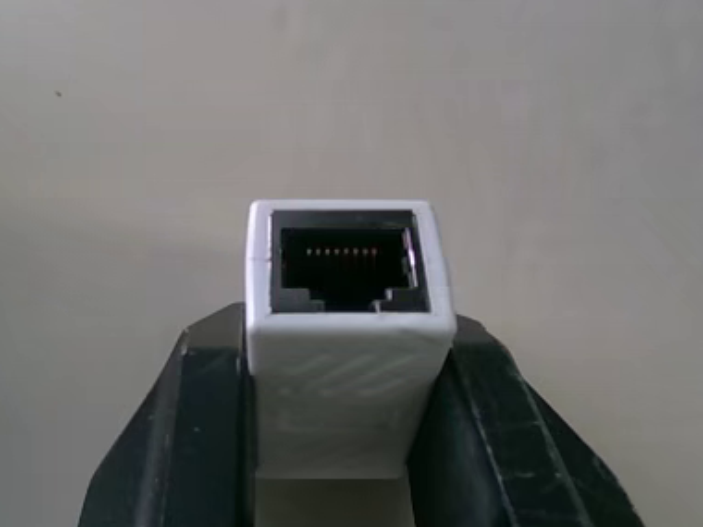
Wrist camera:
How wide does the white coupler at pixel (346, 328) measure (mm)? 21 mm
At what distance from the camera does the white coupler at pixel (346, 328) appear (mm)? 73 mm
